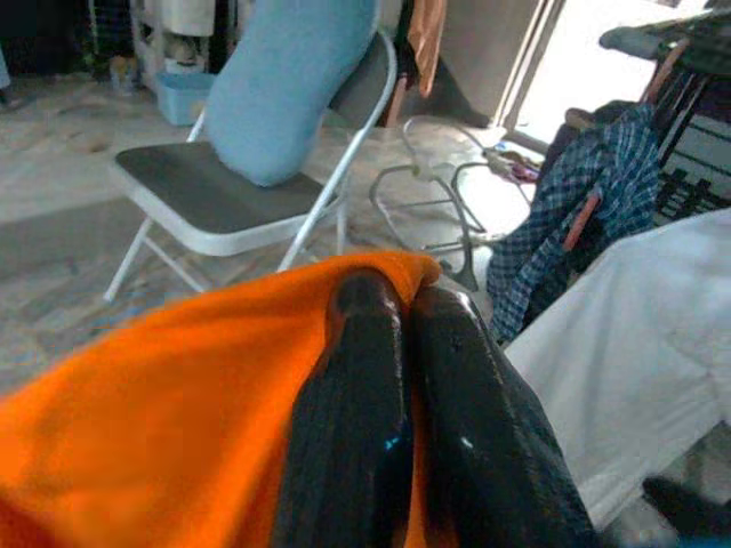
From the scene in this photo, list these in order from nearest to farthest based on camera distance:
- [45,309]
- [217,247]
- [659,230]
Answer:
[659,230]
[217,247]
[45,309]

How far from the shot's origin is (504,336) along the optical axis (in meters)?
0.656

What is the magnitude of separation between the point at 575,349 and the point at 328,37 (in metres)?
0.709

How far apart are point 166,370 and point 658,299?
1.939ft

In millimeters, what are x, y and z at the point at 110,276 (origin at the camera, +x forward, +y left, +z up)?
(1170, 663, -11)

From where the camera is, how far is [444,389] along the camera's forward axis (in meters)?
0.063

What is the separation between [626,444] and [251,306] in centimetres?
76.5

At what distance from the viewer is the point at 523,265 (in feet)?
2.105

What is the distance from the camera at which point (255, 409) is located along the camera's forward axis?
0.314 feet

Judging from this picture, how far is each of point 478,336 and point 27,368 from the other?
1.127 m

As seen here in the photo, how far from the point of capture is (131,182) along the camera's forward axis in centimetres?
87.1

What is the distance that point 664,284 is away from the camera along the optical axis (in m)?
0.536

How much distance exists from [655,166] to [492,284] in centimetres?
26.2

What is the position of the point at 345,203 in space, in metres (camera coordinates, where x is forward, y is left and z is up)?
(1.005, 0.052, 0.150)

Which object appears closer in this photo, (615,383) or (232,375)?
(232,375)

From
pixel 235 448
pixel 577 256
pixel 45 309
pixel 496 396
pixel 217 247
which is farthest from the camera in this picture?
pixel 45 309

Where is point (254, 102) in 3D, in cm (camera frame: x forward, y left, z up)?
(93.3, 23.5, 34.7)

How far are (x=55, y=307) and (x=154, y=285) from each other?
0.219m

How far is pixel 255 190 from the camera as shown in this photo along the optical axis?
0.946m

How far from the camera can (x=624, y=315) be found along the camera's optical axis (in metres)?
0.559

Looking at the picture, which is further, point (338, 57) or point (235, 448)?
point (338, 57)

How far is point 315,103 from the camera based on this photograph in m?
0.901

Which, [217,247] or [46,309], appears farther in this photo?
[46,309]
